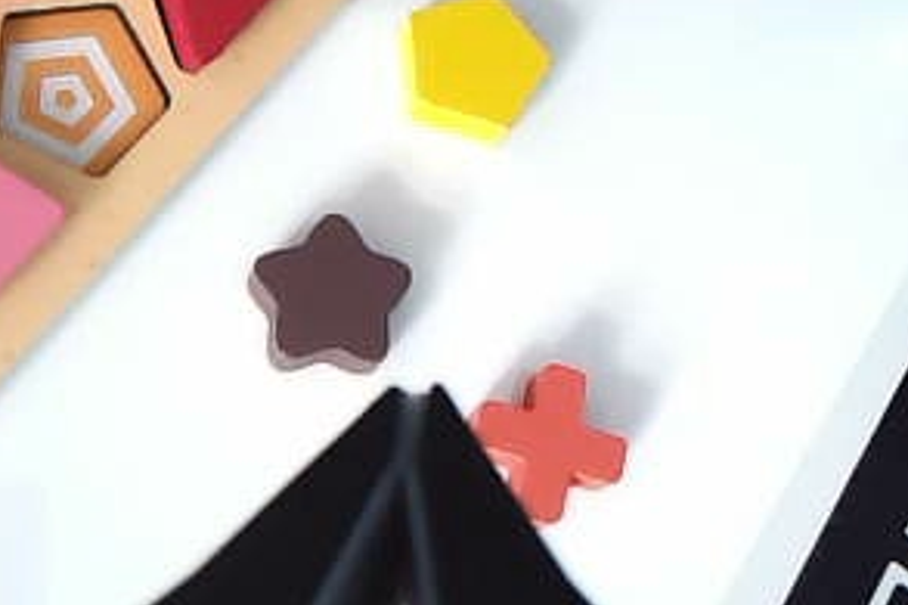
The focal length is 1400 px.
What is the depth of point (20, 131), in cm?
28.4
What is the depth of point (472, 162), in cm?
32.5
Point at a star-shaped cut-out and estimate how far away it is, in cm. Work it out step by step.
Pixel: (326, 293)
Edge pixels: (251, 289), (400, 295)
Size in the image = sqrt((400 - 251)^2 + (295 - 289)^2) = 149 px
Physical size ≈ 3.1 cm
Depth = focal length * physical size / size in the image = 1400 * 3.1 / 149 = 29.1 cm
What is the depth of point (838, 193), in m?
0.356
